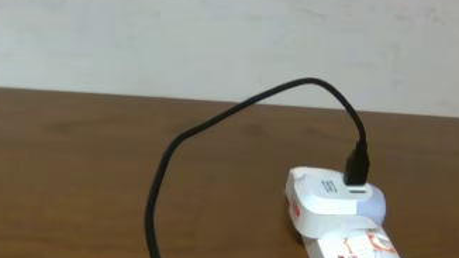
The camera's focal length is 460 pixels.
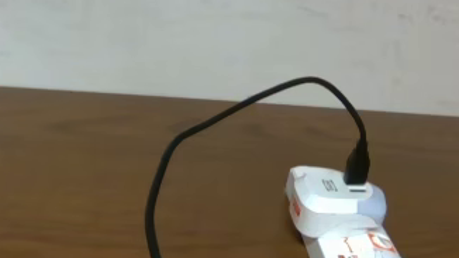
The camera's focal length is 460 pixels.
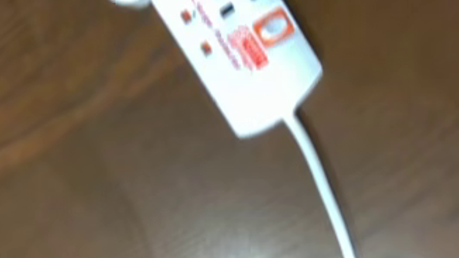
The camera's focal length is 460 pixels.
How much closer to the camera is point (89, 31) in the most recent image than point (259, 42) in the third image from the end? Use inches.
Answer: 11.6
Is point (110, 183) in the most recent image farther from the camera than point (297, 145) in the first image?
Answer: no
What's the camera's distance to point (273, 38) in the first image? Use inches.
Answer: 23.8
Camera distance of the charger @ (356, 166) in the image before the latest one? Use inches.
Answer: 14.8
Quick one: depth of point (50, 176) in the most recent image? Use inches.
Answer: 12.9
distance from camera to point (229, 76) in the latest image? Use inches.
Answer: 11.0
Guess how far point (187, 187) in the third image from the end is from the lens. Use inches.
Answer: 17.4
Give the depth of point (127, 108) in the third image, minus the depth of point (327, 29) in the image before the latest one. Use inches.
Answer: -11.5
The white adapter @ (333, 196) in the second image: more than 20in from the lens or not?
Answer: no
